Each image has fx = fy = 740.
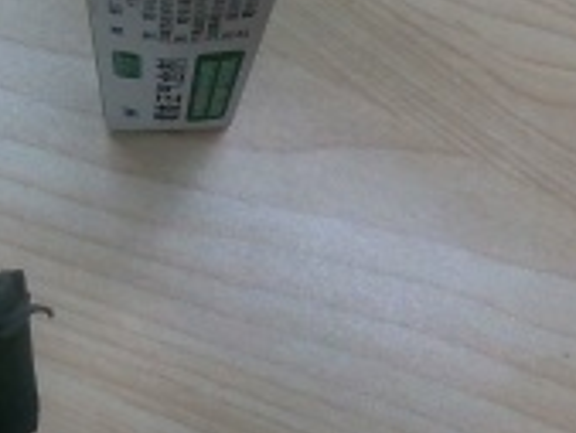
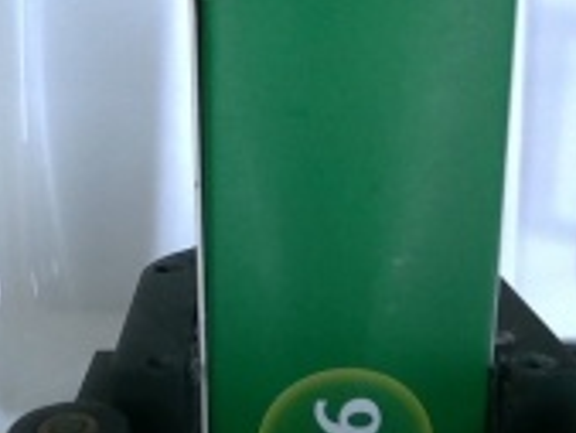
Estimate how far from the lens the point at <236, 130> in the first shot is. The scene depth at the point at <236, 130> in the first shot is 0.170 meters.
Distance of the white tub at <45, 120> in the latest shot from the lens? The camera is separated from the white tub at <45, 120> in the latest shot by 0.322 meters.
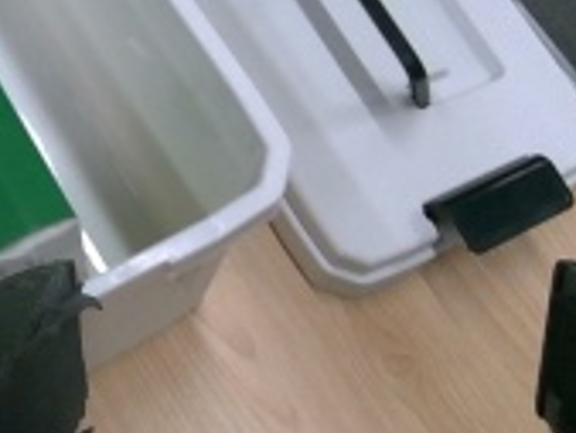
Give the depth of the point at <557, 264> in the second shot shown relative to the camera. The point at <557, 264> in the second shot shown appears at a camera distance of 0.361 meters.
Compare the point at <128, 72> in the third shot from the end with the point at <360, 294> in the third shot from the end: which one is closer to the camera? Of the point at <128, 72> in the third shot from the end and the point at <360, 294> in the third shot from the end, nearest the camera position is the point at <128, 72> in the third shot from the end.
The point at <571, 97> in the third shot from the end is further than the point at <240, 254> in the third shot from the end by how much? With the point at <240, 254> in the third shot from the end set to zero depth, the point at <571, 97> in the third shot from the end sits at 0.027 meters.
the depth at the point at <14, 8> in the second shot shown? The point at <14, 8> in the second shot shown appears at a camera distance of 0.315 meters.
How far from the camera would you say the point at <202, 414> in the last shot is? Seen from the camera, the point at <202, 414> in the last shot lies at a depth of 0.311 meters.
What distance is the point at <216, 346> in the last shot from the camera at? Looking through the camera, the point at <216, 346> in the last shot is about 0.325 meters away.
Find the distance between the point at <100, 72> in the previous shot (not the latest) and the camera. The camera sees the point at <100, 72> in the previous shot (not the latest) at a depth of 0.326 meters.
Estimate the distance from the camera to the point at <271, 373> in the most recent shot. In camera coordinates, the point at <271, 373> in the most recent shot has a depth of 0.325 meters.
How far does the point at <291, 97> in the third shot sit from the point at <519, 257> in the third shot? In the real scene, the point at <519, 257> in the third shot and the point at <291, 97> in the third shot are separated by 0.141 meters, point to point.
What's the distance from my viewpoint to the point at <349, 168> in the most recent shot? As far as I can tell, the point at <349, 168> in the most recent shot is 0.345 meters from the camera.
